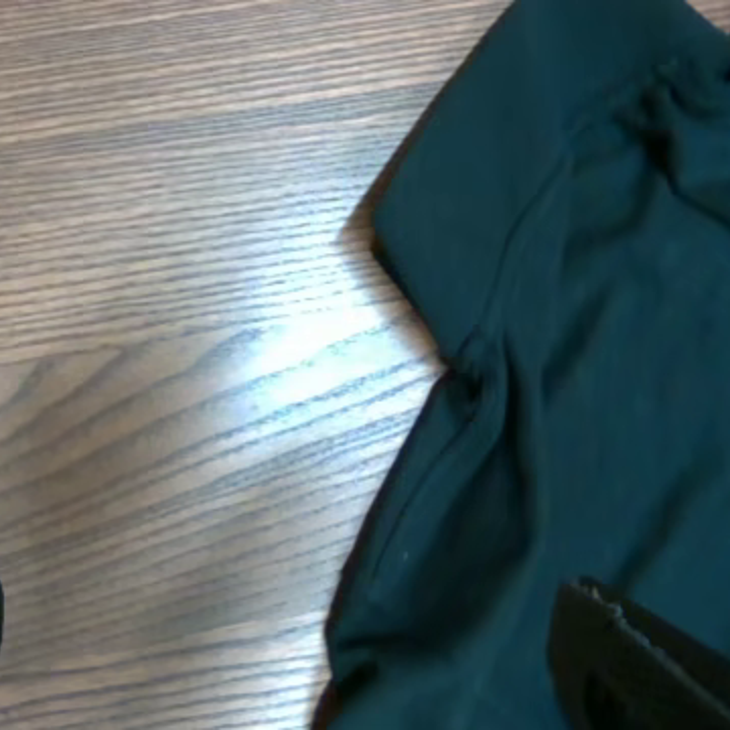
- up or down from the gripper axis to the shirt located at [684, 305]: down
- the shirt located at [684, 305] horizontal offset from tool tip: right by 179 mm
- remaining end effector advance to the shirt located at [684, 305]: 202 mm
